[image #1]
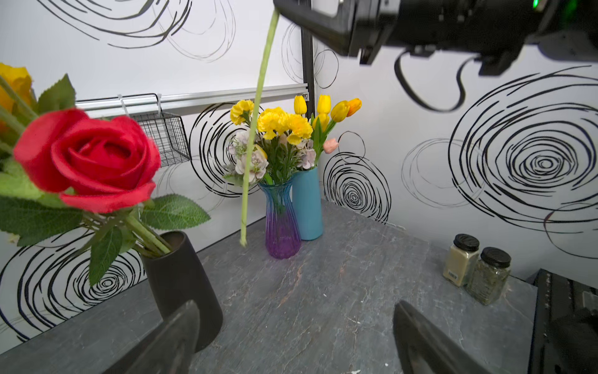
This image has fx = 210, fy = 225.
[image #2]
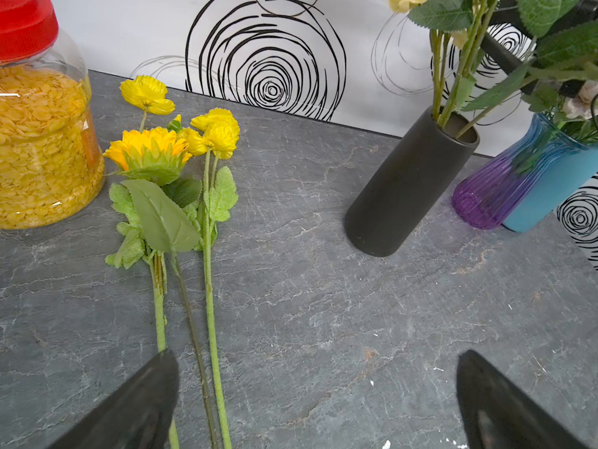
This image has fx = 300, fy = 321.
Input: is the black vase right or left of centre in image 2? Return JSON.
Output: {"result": "right"}
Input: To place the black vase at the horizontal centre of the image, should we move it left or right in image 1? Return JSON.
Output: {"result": "right"}
